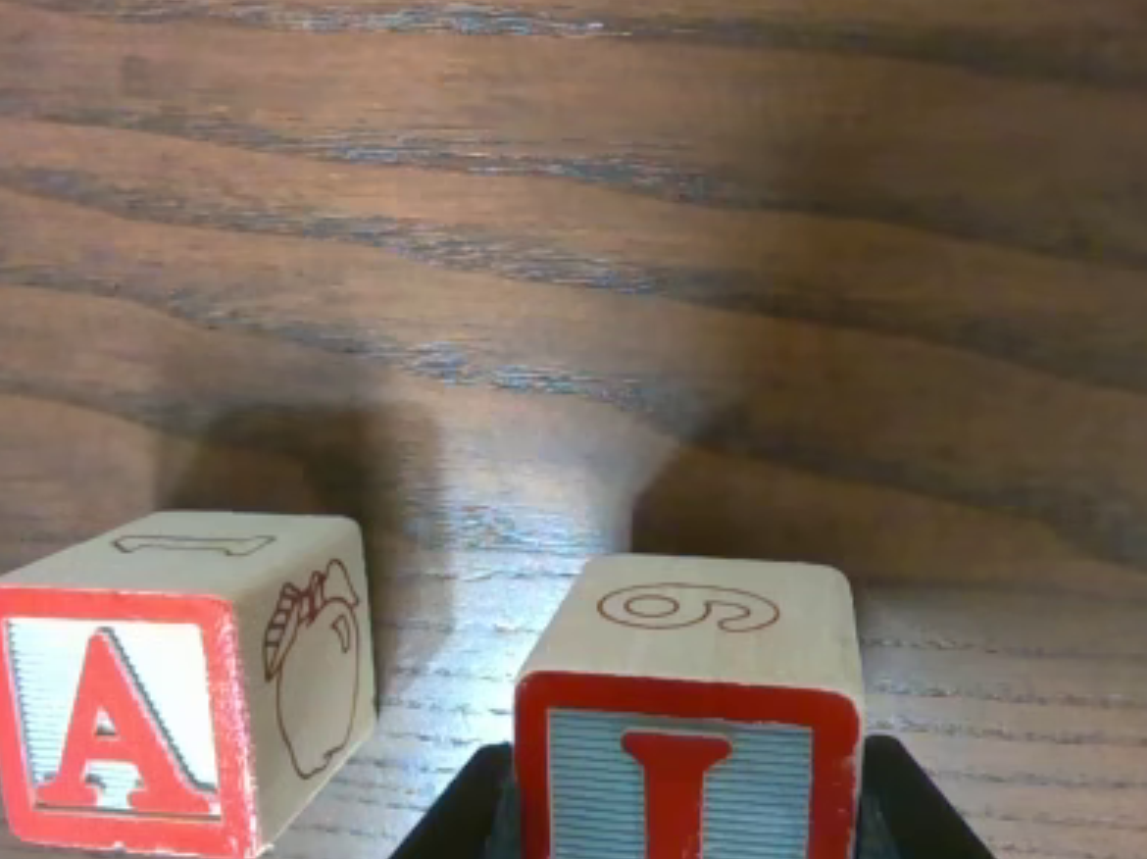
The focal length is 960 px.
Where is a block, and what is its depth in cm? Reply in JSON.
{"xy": [172, 642], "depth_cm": 9.6}
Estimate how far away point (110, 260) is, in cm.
12.0
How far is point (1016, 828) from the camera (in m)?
0.12
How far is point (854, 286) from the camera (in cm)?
11.0
